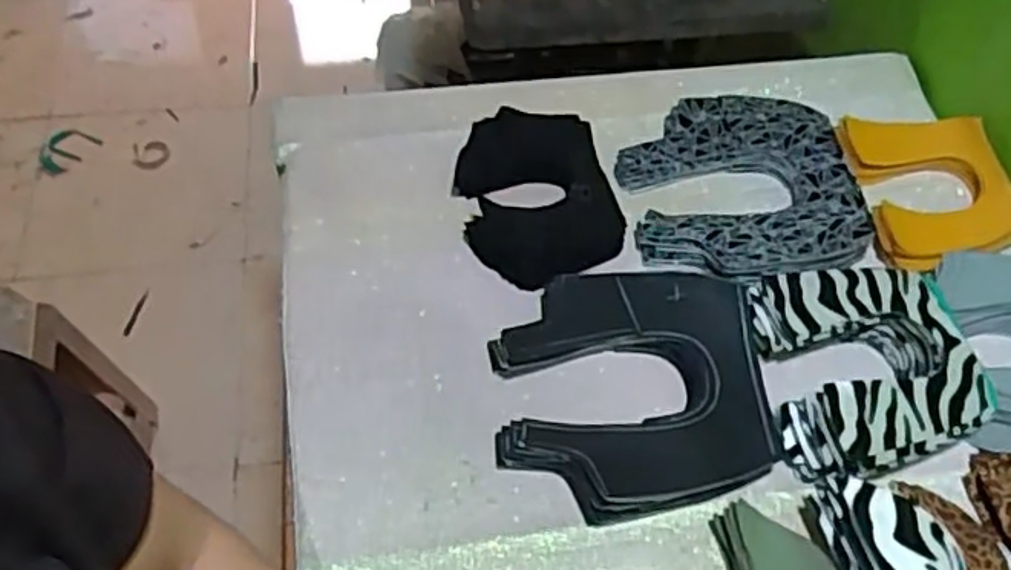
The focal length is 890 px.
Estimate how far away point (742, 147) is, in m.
0.744
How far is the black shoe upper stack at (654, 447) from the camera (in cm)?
63.9
